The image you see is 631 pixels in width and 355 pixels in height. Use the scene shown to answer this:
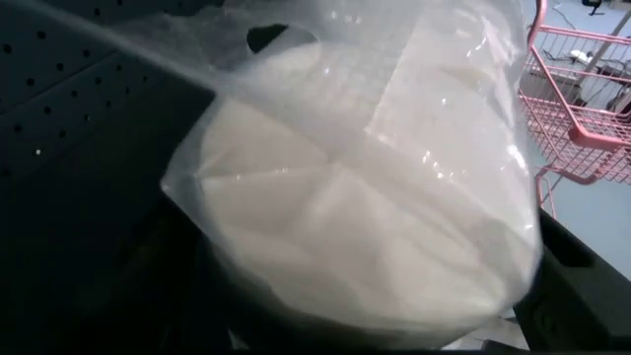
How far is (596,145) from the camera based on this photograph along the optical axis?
1.947ft

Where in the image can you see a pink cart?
(582, 89)
